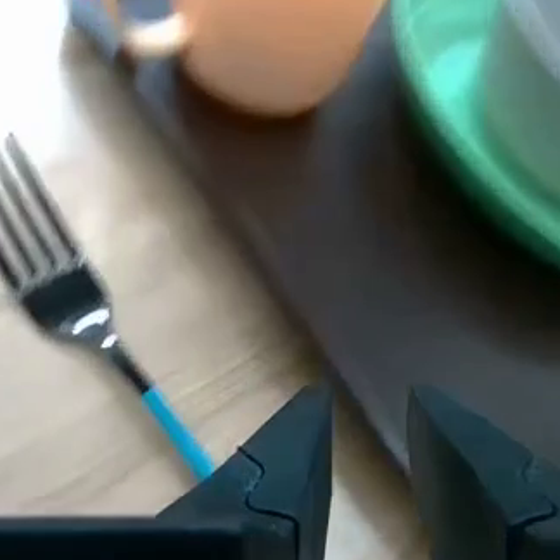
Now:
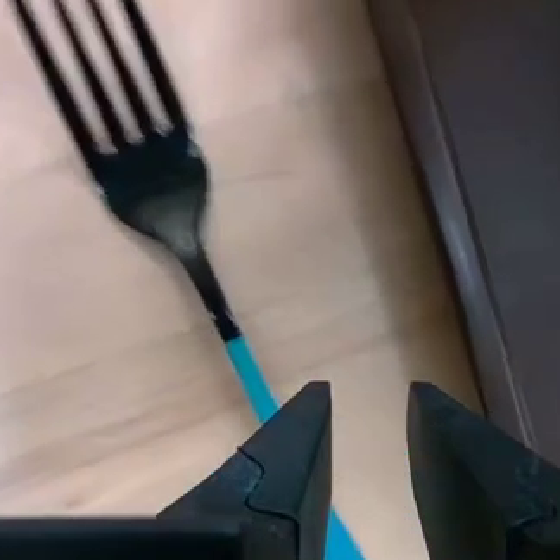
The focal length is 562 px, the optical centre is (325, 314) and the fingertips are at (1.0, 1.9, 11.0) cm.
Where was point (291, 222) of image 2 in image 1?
[175, 316]
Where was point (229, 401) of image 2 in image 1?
[154, 450]
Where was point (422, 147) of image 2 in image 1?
[256, 242]
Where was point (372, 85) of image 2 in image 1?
[209, 222]
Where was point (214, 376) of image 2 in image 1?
[137, 434]
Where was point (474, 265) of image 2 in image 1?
[317, 312]
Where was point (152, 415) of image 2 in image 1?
[93, 474]
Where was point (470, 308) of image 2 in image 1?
[322, 342]
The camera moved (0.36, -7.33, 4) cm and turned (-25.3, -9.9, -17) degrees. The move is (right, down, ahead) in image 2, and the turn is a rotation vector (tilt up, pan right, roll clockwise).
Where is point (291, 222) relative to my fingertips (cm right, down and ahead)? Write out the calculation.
In image 1: (175, 316)
Lens distortion: small
Without the rotation = (175, 316) rotated by (25.3, 9.9, 17) degrees = (310, 23)
Parallax in y = 23 - 222 = -199 px
Pixels from centre = 23 - 314 = -291 px
Depth = (focal length * move down - pixels from centre * move ahead) / parallax = (562 * (-7.33) - (-291) * 4) / (-199) = (-4119.46 - (-1164)) / (-199) = -2955.46 / (-199) = 14.9 cm
Right of the camera = (x - centre x) * depth / focal length = (291 - 325) * 14.9 / 562 = -0.9 cm
Down from the camera = (y - centre y) * depth / focal length = (222 - 314) * 14.9 / 562 = -2.4 cm
From the fingertips = (right, down, depth) - fingertips = (-0.9, -2.4, 14.9) - (1.0, 1.9, 11.0) = (-1.9, -4.3, 3.9) cm
Would the fingertips close on that exact spot? no
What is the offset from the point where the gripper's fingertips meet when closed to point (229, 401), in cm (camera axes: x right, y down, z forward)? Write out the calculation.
In image 1: (154, 450)
Lens distortion: small
Without the rotation = (154, 450) rotated by (25.3, 9.9, 17) degrees = (260, 160)
Parallax in y = 160 - 401 = -241 px
Pixels from centre = 160 - 314 = -154 px
Depth = (focal length * move down - pixels from centre * move ahead) / parallax = (562 * (-7.33) - (-154) * 4) / (-241) = (-4119.46 - (-616)) / (-241) = -3503.46 / (-241) = 14.5 cm
Right of the camera = (x - centre x) * depth / focal length = (229 - 325) * 14.5 / 562 = -2.5 cm
Down from the camera = (y - centre y) * depth / focal length = (401 - 314) * 14.5 / 562 = 2.2 cm
From the fingertips = (right, down, depth) - fingertips = (-2.5, 2.2, 14.5) - (1.0, 1.9, 11.0) = (-3.5, 0.3, 3.5) cm
Would the fingertips close on that exact spot? no
